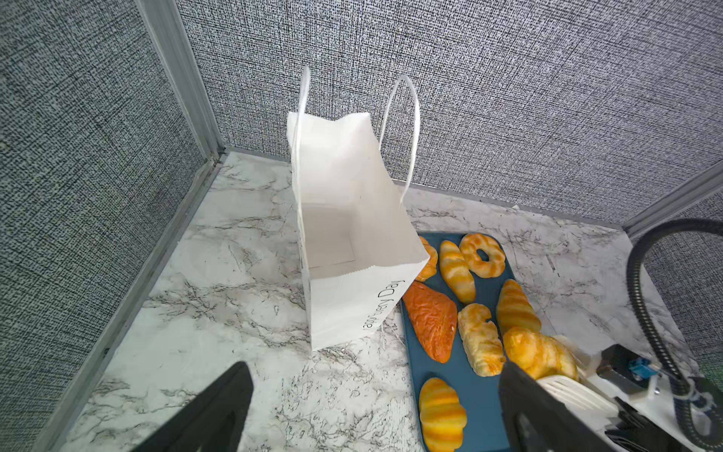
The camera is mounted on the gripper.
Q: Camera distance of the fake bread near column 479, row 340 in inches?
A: 17
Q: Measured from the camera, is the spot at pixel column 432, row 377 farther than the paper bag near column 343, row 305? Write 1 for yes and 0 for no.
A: 1
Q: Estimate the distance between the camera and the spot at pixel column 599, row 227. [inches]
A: 28
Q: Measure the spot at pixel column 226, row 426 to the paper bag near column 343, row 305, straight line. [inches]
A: 8
